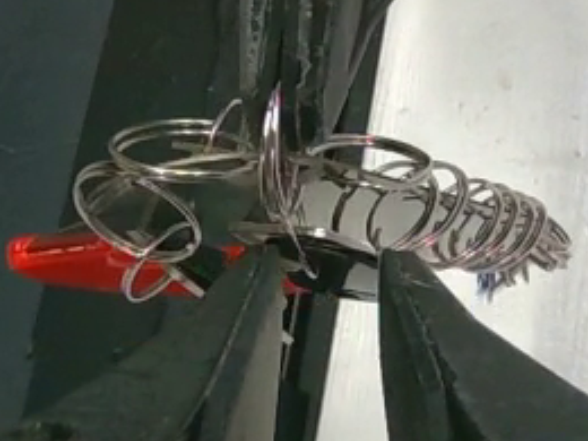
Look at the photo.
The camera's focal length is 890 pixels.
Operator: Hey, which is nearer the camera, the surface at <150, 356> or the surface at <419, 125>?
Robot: surface at <150, 356>
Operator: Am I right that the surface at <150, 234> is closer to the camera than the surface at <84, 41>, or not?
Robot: Yes
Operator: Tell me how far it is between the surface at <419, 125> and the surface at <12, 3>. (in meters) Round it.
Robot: 0.26
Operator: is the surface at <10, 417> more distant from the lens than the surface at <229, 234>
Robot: Yes
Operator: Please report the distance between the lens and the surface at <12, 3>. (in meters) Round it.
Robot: 0.53
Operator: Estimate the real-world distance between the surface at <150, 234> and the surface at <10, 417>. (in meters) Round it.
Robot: 0.33
